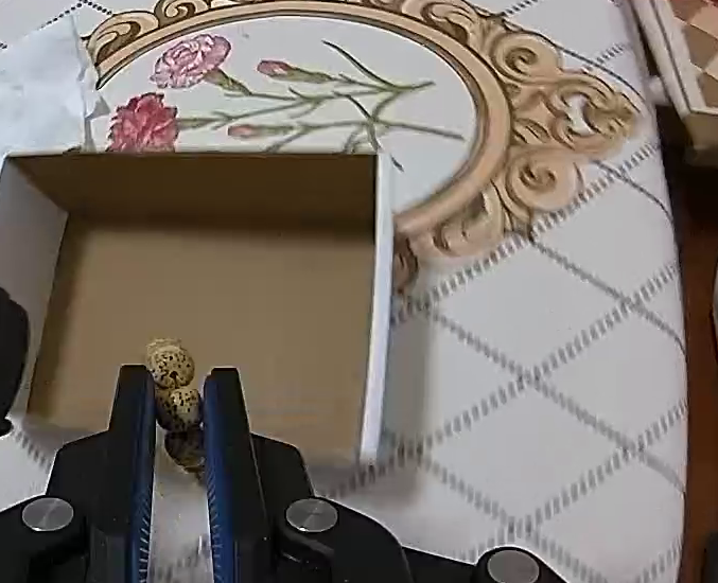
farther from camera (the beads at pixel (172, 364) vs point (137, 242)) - Point (137, 242)
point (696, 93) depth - 58.9 cm
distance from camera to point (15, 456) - 28.8 cm
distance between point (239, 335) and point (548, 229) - 15.8 cm
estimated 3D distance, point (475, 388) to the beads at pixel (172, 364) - 19.8 cm
